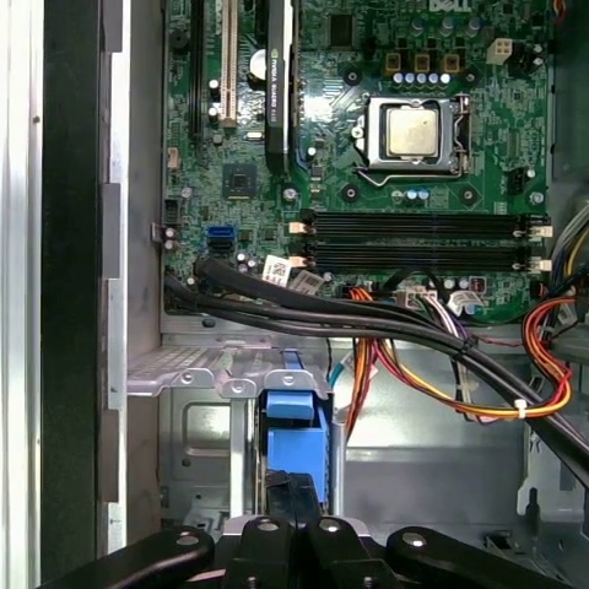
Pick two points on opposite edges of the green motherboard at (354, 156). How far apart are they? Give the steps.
Actual size ≈ 24.5 cm
Opposite edges: (166, 152), (546, 161)
Size in the image = √((546 - 166)² + (161 - 152)²) = 380 px
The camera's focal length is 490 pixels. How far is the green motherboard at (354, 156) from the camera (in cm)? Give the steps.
Distance = focal length × actual size / size in the image = 490 × 24.5 / 380 = 31.6 cm
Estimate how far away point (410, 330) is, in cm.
24.9
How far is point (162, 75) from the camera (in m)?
0.32
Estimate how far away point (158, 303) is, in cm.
31.1
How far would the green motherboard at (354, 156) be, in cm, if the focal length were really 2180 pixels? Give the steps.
Distance = focal length × actual size / size in the image = 2180 × 24.5 / 380 = 140.6 cm
